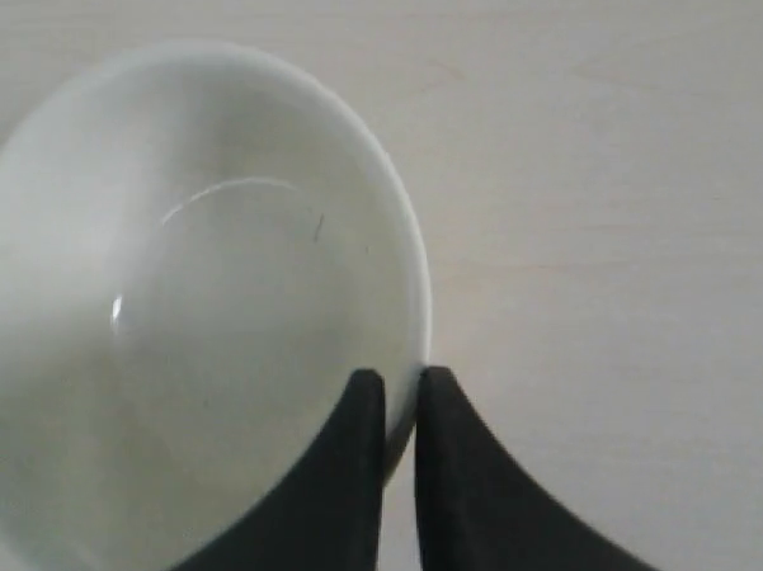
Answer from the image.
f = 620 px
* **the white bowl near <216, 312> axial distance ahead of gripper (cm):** 5.9
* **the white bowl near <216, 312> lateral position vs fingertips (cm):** 5.2 left
